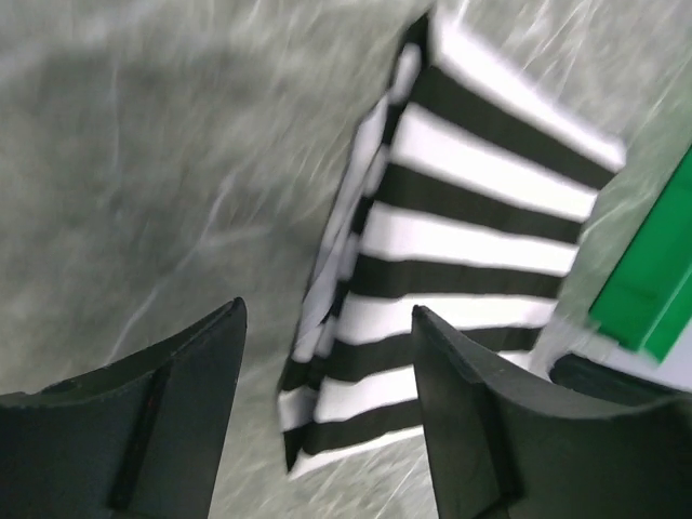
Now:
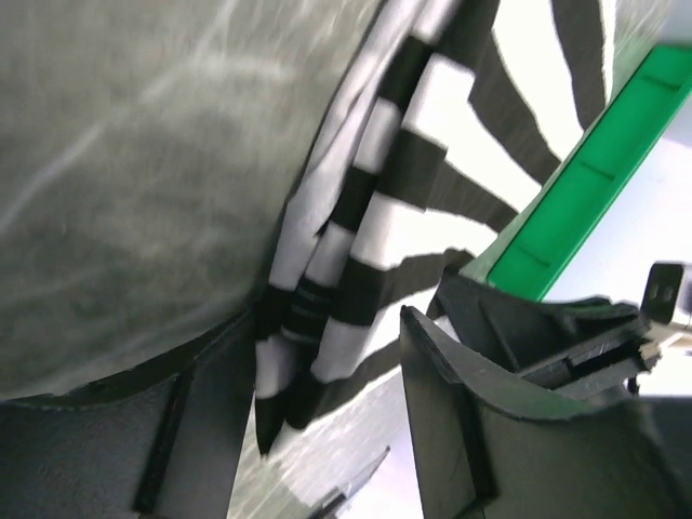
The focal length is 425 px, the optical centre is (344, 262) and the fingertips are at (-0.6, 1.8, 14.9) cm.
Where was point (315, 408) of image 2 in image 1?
[318, 442]
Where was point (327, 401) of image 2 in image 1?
[328, 438]
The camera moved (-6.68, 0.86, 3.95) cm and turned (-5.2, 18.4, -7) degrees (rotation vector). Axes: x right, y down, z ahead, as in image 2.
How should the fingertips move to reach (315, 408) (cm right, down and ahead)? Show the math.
In image 1: (318, 442)
Lens distortion: small
Corrected for the turn = (318, 442) rotated by (5.2, -18.4, 7) degrees = (156, 397)
Parallax in x = 156 - 315 = -159 px
Pixels from centre = 156 - 344 = -188 px
Depth = (focal length · move right - pixels from centre · move ahead) / parallax = (425 · (-6.68) - (-188) · 3.95) / (-159) = (-2839 - (-742.6)) / (-159) = -2096.4 / (-159) = 13.2 cm
Right of the camera = (x - centre x) · depth / focal length = (315 - 344) · 13.2 / 425 = -0.9 cm
Down from the camera = (y - centre y) · depth / focal length = (408 - 262) · 13.2 / 425 = 4.5 cm
Offset = (right, down, depth) - fingertips = (-0.9, 4.5, 13.2) - (-0.6, 1.8, 14.9) = (-0.3, 2.7, -1.7) cm
Between the fingers? maybe
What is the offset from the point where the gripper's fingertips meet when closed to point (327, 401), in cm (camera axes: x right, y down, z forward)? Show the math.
In image 1: (328, 438)
Lens distortion: small
Corrected for the turn = (328, 438) rotated by (5.2, -18.4, 7) degrees = (167, 393)
Parallax in x = 167 - 327 = -160 px
Pixels from centre = 167 - 344 = -177 px
Depth = (focal length · move right - pixels from centre · move ahead) / parallax = (425 · (-6.68) - (-177) · 3.95) / (-160) = (-2839 - (-699.15)) / (-160) = -2139.85 / (-160) = 13.4 cm
Right of the camera = (x - centre x) · depth / focal length = (327 - 344) · 13.4 / 425 = -0.5 cm
Down from the camera = (y - centre y) · depth / focal length = (401 - 262) · 13.4 / 425 = 4.4 cm
Offset = (right, down, depth) - fingertips = (-0.5, 4.4, 13.4) - (-0.6, 1.8, 14.9) = (0.1, 2.6, -1.5) cm
Between the fingers? maybe
